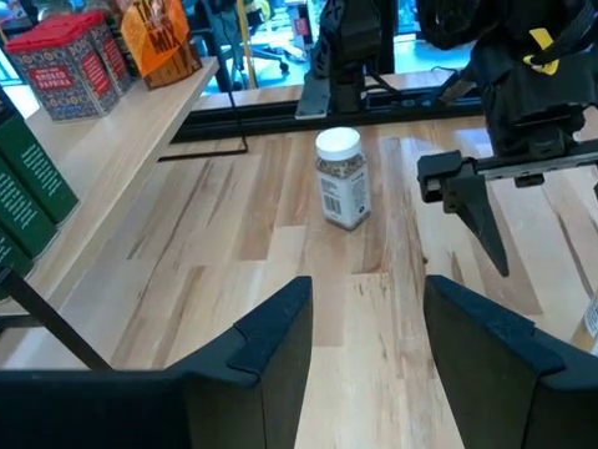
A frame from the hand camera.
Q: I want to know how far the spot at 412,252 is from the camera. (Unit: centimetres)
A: I'd say 42.0cm.
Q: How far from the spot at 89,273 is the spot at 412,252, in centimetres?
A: About 37.5cm.
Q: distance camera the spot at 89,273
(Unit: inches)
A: It's roughly 19.3in from the lens.
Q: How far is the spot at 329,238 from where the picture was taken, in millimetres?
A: Depth: 458mm.
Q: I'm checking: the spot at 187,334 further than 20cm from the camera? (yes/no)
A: Yes
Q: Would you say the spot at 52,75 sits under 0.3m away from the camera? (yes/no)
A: No
